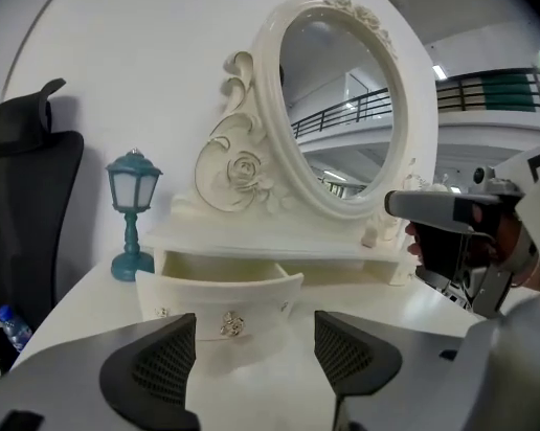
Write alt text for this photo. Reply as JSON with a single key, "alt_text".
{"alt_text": "A robot gripper in front of a white vanity table with an ornate oval mirror, an open drawer and a teal lantern-style lamp."}
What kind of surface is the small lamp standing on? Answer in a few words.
A white tabletop
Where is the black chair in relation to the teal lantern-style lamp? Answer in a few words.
To the left of the lamp
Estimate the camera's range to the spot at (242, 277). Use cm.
about 20 centimetres
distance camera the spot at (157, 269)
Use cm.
about 14 centimetres
